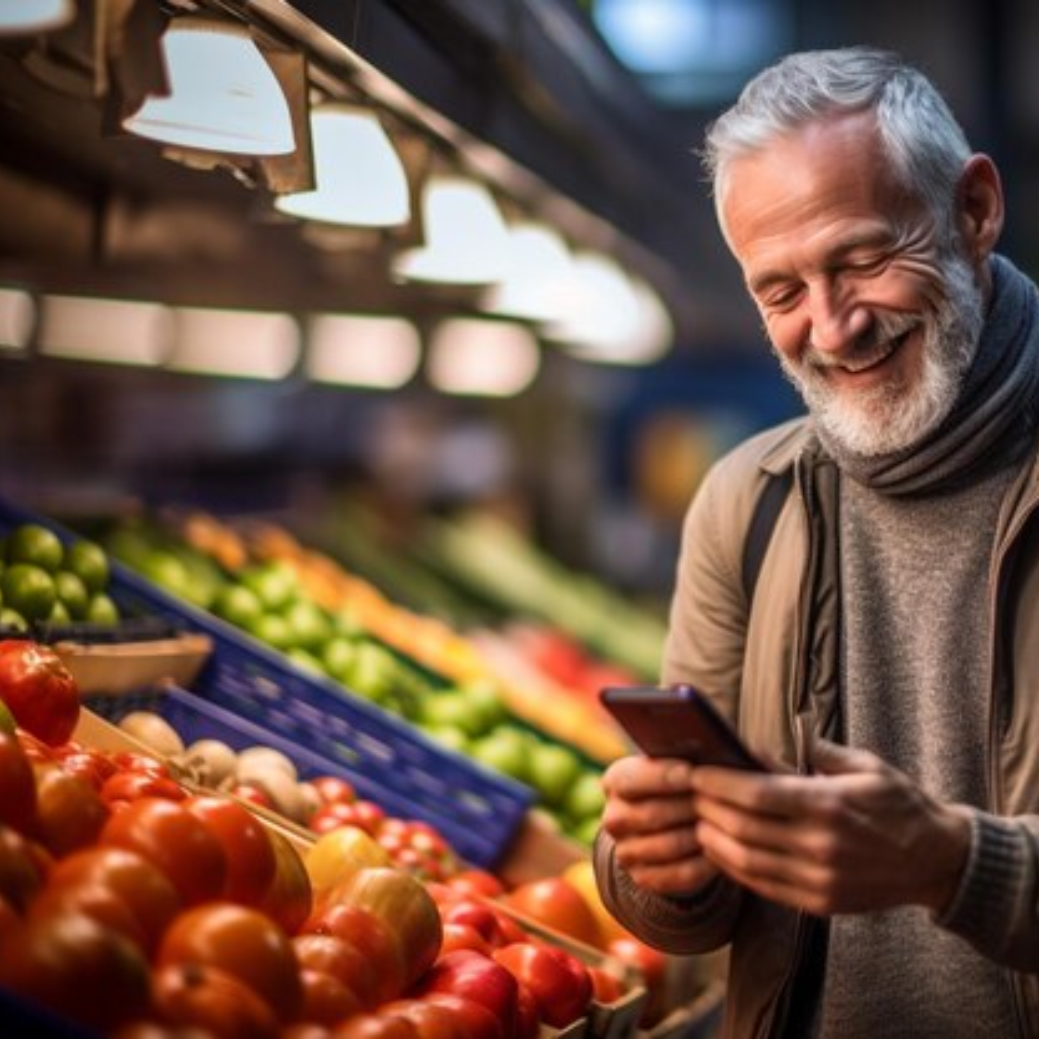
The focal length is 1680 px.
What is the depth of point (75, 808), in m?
2.08
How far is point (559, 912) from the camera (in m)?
3.23
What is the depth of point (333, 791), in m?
3.27
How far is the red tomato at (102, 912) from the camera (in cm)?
180.5
